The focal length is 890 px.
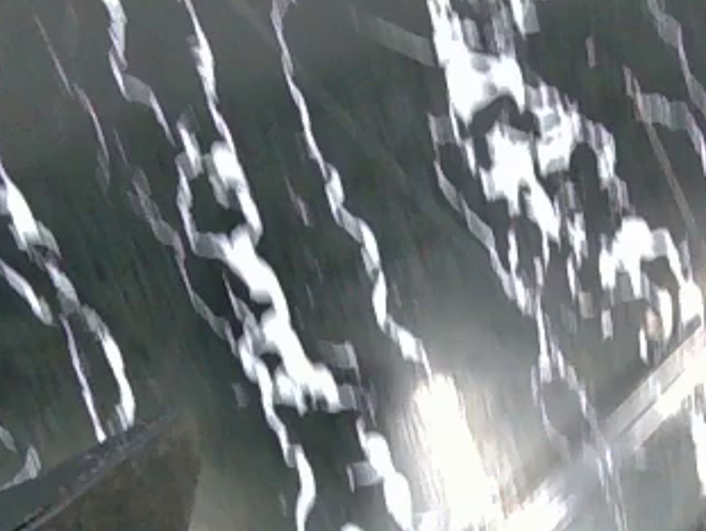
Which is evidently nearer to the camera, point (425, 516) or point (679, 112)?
point (425, 516)

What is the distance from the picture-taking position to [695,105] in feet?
1.063

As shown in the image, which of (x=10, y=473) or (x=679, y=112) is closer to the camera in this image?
(x=10, y=473)

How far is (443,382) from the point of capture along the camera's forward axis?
303 millimetres

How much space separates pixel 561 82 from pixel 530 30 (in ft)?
0.072

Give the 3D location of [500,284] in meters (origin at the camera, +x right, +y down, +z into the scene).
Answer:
(0.052, 0.007, 0.309)

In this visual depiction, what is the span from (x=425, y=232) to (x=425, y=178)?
0.019 metres

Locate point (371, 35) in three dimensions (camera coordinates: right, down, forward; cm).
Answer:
(0.7, -7.9, 31.4)

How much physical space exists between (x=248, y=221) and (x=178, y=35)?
0.214 ft

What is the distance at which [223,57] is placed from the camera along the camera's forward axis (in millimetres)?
308

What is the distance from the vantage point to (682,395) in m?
0.311

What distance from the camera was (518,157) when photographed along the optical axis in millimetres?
315

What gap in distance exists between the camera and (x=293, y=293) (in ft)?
0.989

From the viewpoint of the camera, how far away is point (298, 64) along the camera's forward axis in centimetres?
31.0

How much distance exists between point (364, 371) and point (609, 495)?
3.91 inches

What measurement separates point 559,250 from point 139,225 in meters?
0.143

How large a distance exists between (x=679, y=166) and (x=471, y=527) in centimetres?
15.3

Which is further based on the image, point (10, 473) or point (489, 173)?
point (489, 173)

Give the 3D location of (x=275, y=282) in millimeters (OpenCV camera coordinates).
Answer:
(-25, 6, 301)

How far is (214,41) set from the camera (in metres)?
0.308

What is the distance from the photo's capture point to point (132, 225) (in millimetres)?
299
